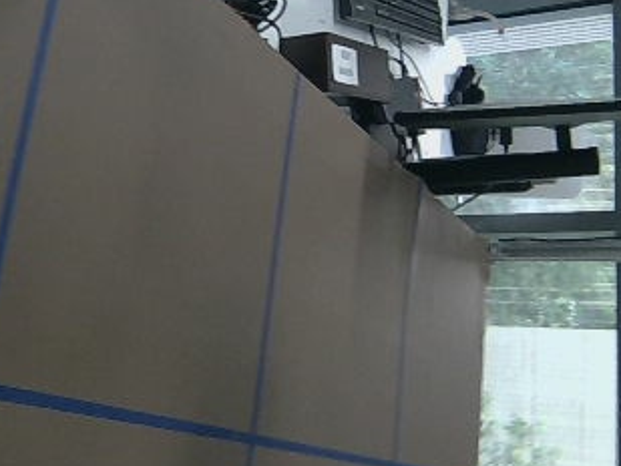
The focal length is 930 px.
<question>Compare point 119,412 with point 320,25: which one is closer to the camera?</question>
<answer>Point 119,412</answer>
<question>What's the distance to point 127,67 from the camera position? (Unit: centimetres) No need to be exact. Write numbers in words.</question>
<answer>Seventy-five centimetres</answer>
<question>Say the depth of point 45,358. (Unit: centimetres) No need to be exact. Write numbers in words.</question>
<answer>Sixty-six centimetres</answer>
